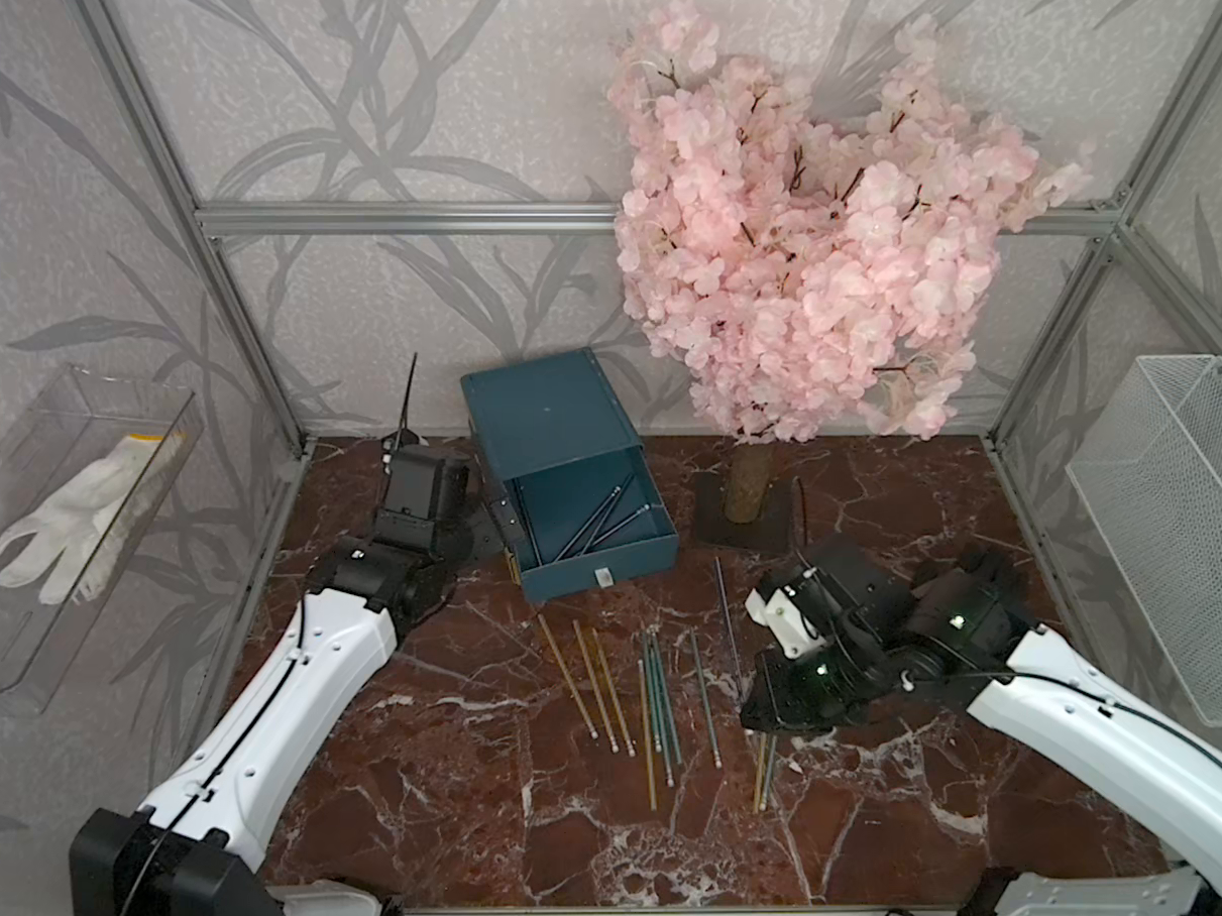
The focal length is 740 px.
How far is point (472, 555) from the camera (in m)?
0.733
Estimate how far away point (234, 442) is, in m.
1.107
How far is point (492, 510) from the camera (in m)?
0.746
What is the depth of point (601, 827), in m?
0.839
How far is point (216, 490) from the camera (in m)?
1.059
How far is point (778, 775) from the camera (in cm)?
87.5
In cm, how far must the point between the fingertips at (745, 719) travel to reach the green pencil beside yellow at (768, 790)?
20.7
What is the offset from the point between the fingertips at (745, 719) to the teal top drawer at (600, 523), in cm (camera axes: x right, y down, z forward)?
-14.2, -18.1, 20.4
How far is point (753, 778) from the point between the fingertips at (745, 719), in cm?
20.4
